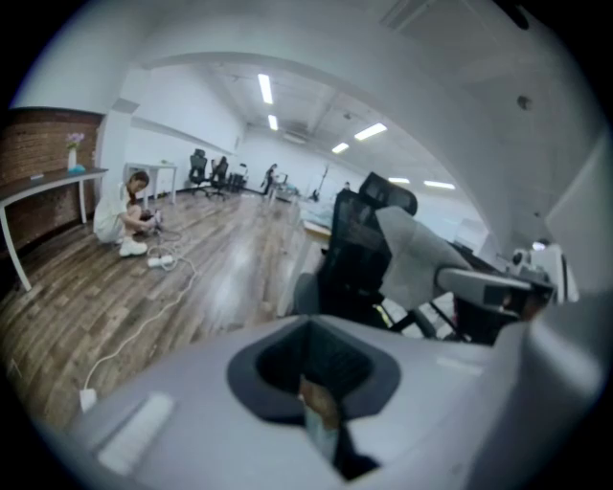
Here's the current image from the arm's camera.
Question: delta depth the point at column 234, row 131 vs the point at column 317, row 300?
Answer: 3.59 meters

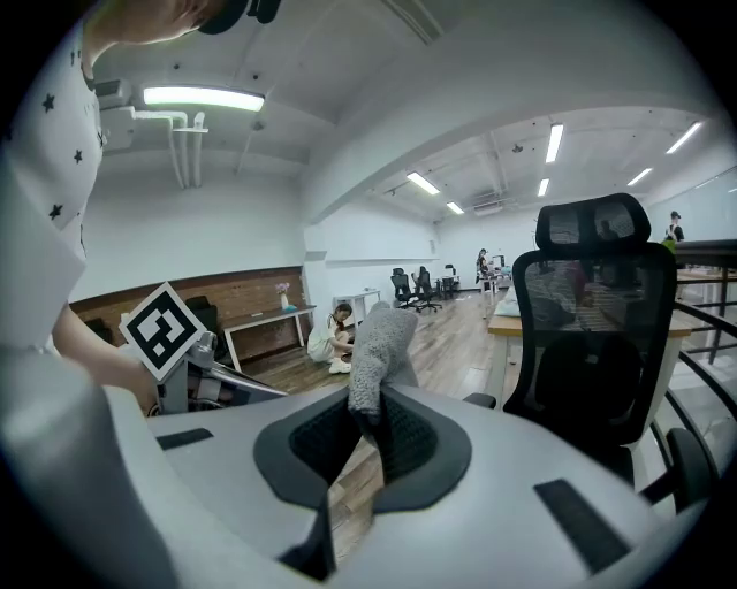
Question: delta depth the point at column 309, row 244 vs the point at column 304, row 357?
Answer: 0.36 meters

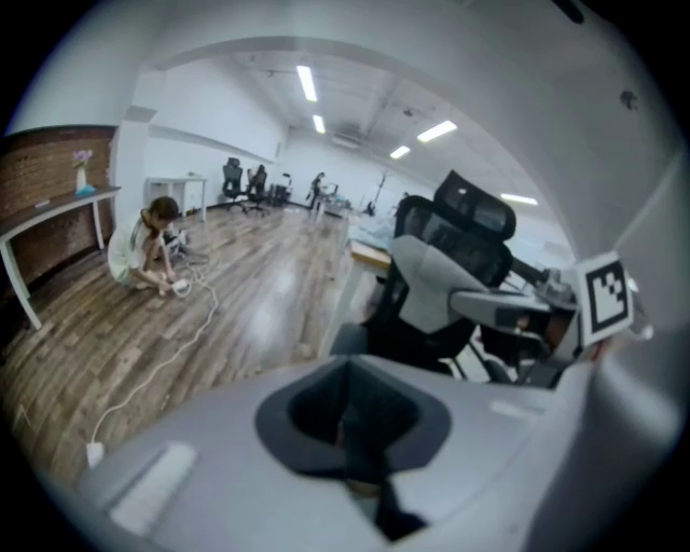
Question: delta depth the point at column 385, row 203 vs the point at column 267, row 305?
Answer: 3.58 meters

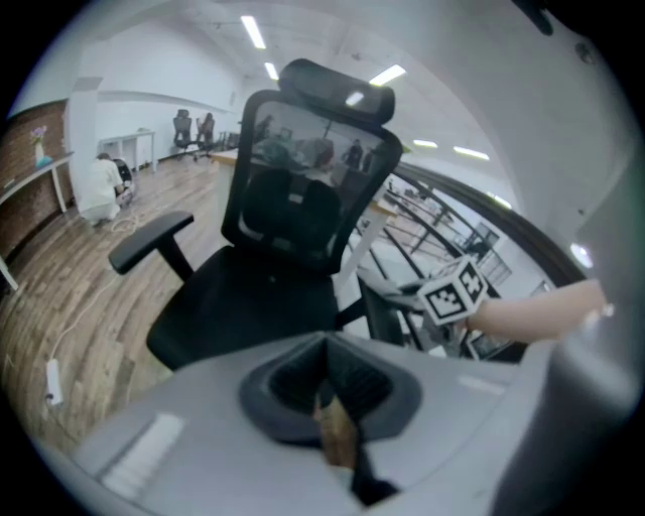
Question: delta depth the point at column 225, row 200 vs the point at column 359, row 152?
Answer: 0.14 meters

